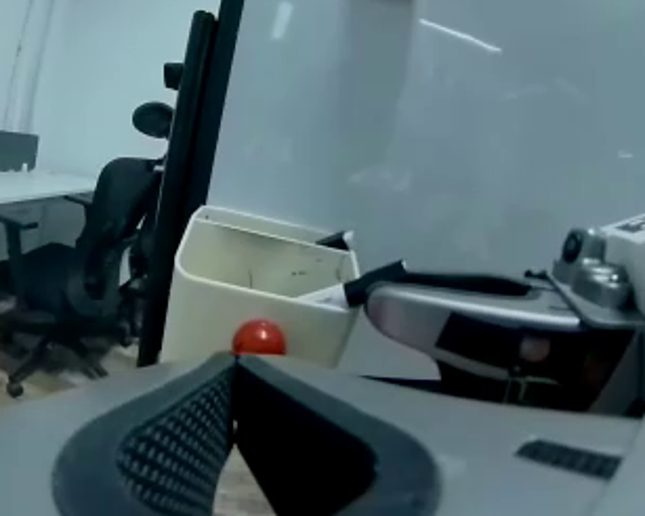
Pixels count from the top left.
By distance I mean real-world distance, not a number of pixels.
The Euclidean distance from point [59, 55] to point [192, 118] measures 2.24 meters.
In camera coordinates, point [95, 280] has a depth of 0.97 meters.
The straight-line distance between point [95, 280] and point [97, 353] is 0.57 meters.
